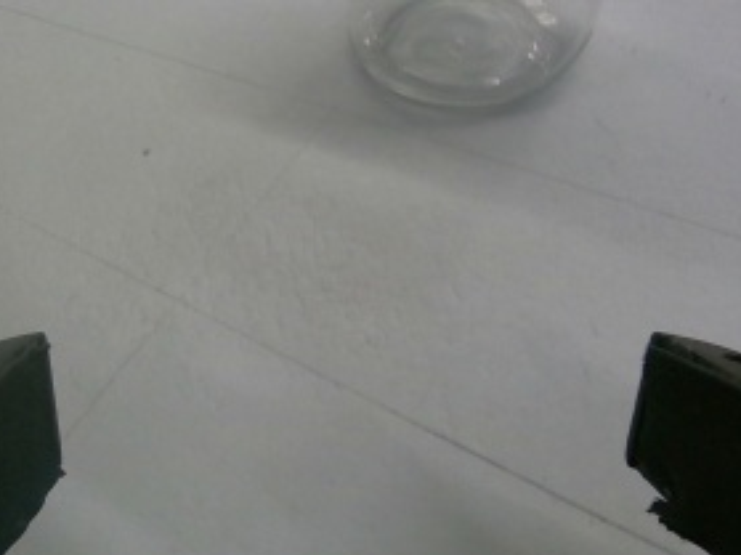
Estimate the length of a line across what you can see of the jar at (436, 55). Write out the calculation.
Real size ≈ 8.1 cm
Edge pixels: (354, 55), (577, 55)
Size in the image = 577 − 354 = 223 px
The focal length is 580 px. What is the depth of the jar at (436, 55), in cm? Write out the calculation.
Depth = focal length × real size / size in the image = 580 × 8.1 / 223 = 21.1 cm
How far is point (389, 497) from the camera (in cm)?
13.5
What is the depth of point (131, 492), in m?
0.142
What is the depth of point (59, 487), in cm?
14.5
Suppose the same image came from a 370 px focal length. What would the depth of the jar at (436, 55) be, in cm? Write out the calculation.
Depth = focal length × real size / size in the image = 370 × 8.1 / 223 = 13.4 cm
